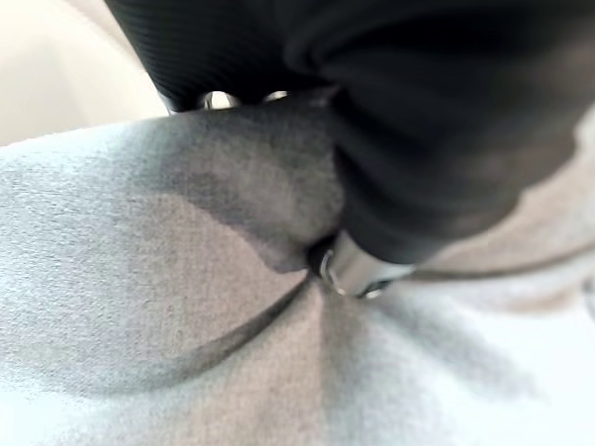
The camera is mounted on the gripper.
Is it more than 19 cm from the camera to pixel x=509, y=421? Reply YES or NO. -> NO
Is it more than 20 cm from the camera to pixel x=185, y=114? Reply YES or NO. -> NO
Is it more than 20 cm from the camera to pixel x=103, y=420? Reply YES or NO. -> NO
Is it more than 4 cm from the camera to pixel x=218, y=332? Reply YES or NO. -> YES
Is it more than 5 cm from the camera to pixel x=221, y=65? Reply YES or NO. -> YES
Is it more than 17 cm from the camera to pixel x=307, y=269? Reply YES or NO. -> NO
